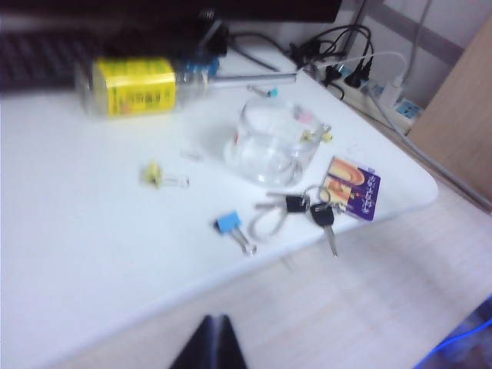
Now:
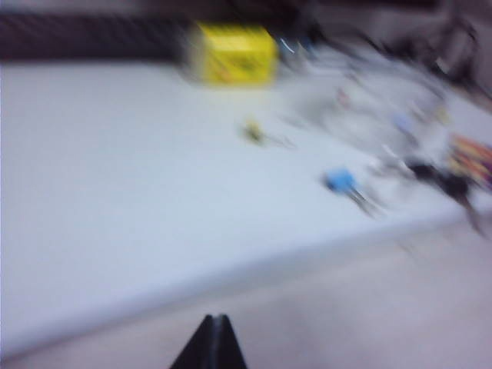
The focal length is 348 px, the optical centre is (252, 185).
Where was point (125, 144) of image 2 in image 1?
[22, 203]
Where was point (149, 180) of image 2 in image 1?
[47, 244]
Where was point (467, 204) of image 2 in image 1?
[330, 230]
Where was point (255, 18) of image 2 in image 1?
[159, 32]
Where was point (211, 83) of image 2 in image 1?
[113, 114]
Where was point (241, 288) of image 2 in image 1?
[141, 324]
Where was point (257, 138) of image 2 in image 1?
[156, 181]
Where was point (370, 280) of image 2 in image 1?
[254, 299]
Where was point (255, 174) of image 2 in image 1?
[151, 224]
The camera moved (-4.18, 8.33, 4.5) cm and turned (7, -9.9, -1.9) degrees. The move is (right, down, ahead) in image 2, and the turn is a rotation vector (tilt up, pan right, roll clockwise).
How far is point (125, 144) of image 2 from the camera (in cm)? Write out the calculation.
Match in image 1: (22, 203)
Lens distortion: small
Corrected for the turn = (22, 203) rotated by (-7, 9.9, 1.9) degrees = (97, 236)
Disparity in y = 236 - 144 = 92 px
Pixels from centre = 236 - 185 = 51 px
Depth = (focal length * move down - pixels from centre * move ahead) / disparity = (348 * 8.33 - 51 * 4.5) / 92 = (2898.84 - 229.5) / 92 = 2669.34 / 92 = 29.0 cm
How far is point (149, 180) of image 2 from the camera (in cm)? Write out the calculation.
Match in image 1: (47, 244)
Lens distortion: small
Corrected for the turn = (47, 244) rotated by (-7, 9.9, 1.9) degrees = (115, 277)
Disparity in y = 277 - 180 = 97 px
Pixels from centre = 277 - 185 = 92 px
Depth = (focal length * move down - pixels from centre * move ahead) / disparity = (348 * 8.33 - 92 * 4.5) / 97 = (2898.84 - 414) / 97 = 2484.84 / 97 = 25.6 cm
